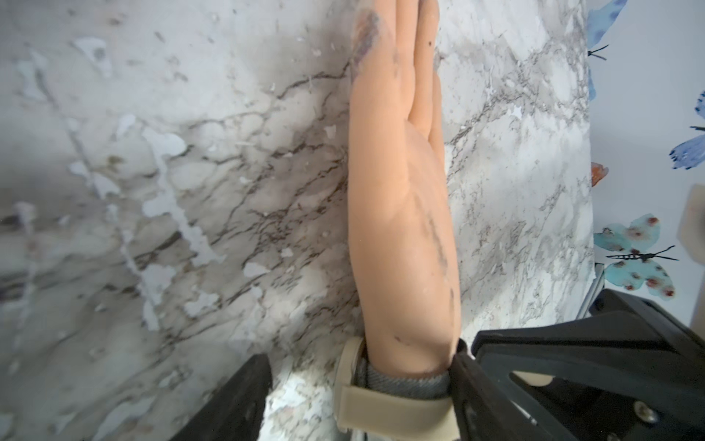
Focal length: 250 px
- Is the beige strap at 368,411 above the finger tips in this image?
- no
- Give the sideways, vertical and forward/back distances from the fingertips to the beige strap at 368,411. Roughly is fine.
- 0.00 m to the right; 0.01 m down; 0.01 m back
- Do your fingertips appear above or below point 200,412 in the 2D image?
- above
